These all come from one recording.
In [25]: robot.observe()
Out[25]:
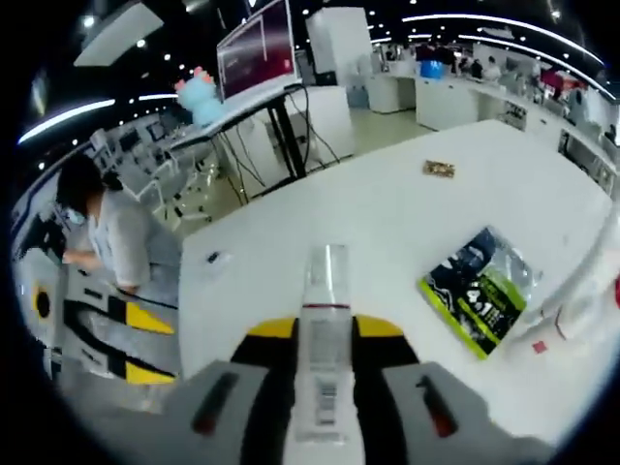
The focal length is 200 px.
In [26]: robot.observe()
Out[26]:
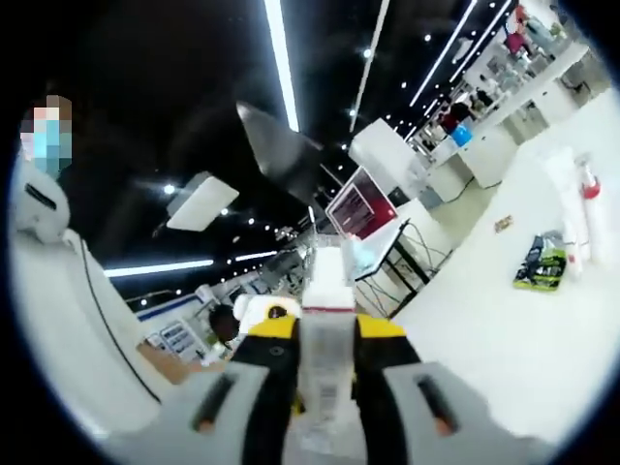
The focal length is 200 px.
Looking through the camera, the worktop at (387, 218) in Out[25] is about 27.7 cm away.
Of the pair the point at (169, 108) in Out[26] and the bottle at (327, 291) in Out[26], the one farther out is the point at (169, 108) in Out[26].
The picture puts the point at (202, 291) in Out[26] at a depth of 445.1 cm.
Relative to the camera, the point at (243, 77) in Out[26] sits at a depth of 163.4 cm.
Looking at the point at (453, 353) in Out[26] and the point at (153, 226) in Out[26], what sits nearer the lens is the point at (453, 353) in Out[26].
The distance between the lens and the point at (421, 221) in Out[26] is 202.0 cm.
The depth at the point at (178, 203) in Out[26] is 212.2 cm.
